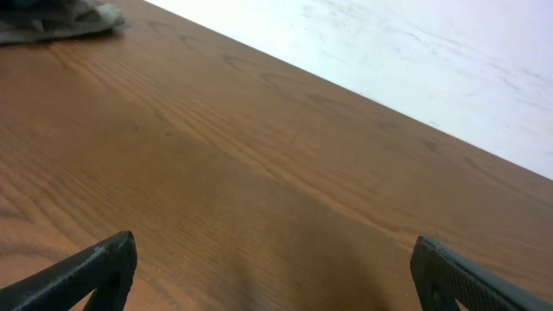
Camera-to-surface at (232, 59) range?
approx. 56.6 cm
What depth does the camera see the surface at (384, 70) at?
approx. 54.7 cm
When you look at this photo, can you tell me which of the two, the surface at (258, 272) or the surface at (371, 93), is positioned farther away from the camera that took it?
the surface at (371, 93)
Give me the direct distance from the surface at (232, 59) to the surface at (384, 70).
approx. 30.4 cm
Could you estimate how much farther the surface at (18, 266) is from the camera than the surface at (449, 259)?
approx. 12.8 cm
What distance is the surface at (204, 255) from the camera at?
approx. 24.8 cm
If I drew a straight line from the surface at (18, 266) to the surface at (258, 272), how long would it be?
approx. 18.2 cm
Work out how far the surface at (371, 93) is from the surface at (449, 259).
approx. 54.8 cm
